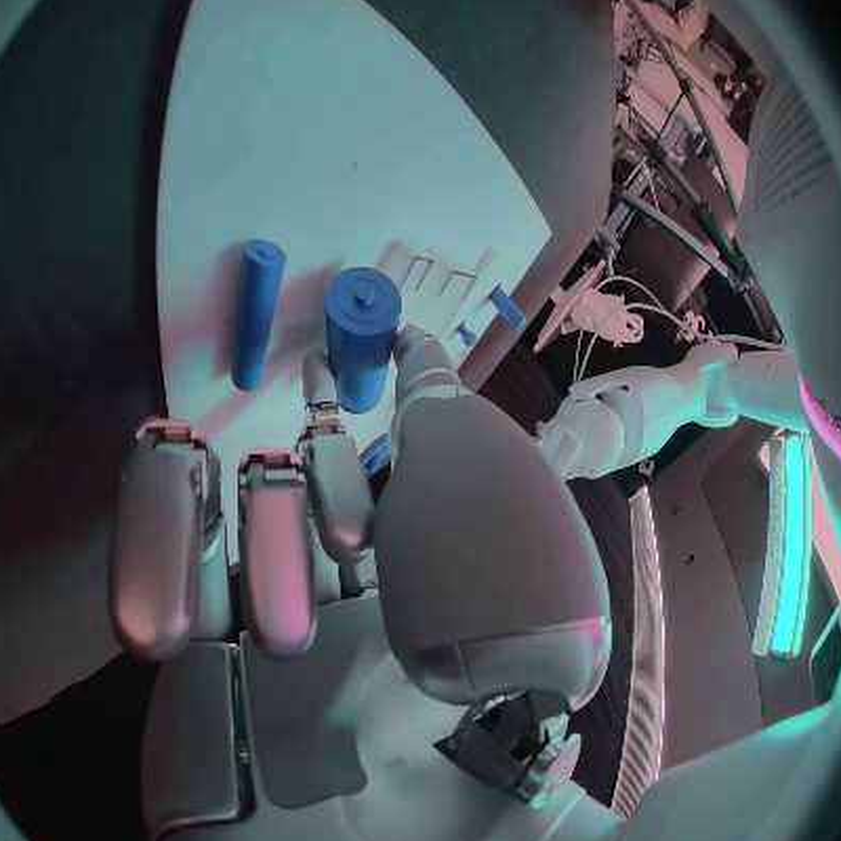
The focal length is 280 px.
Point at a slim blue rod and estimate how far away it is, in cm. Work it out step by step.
Location: (255, 312)
Endpoints: (245, 390), (266, 242)
Span in pixels = sqrt((266 - 245)^2 + (390 - 242)^2) = 149 px
True span: about 4.9 cm
Distance = focal length * true span / span in pixels = 280 * 4.9 / 149 = 9.2 cm
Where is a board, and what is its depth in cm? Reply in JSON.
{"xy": [308, 118], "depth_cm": 6.4}
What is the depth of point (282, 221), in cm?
8.5
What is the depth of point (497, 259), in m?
0.229
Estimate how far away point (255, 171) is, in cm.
6.6
